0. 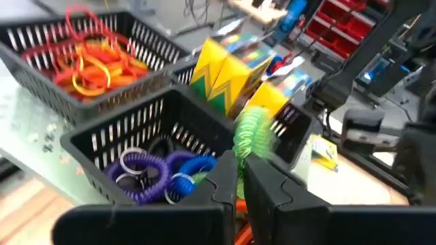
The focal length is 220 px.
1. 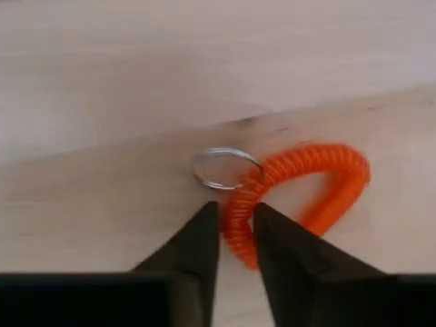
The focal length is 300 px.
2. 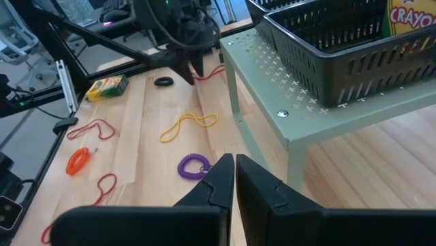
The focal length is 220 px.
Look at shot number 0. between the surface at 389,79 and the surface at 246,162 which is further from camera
The surface at 389,79.
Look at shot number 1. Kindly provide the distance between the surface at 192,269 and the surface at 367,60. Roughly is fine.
0.1 meters.
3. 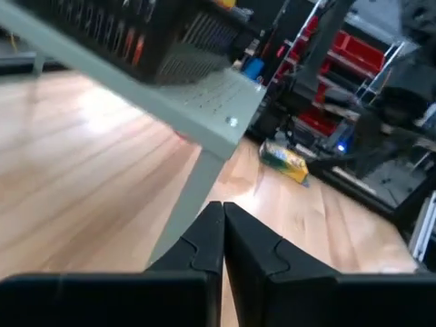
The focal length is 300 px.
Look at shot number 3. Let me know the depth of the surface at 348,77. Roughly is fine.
3.8 meters.
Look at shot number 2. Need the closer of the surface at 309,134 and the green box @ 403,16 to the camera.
The surface at 309,134.
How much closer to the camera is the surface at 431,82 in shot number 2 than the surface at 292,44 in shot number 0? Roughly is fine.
3.2 meters.
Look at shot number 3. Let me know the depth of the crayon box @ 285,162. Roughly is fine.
0.6 meters.
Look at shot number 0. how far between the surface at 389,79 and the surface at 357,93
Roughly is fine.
0.4 meters.
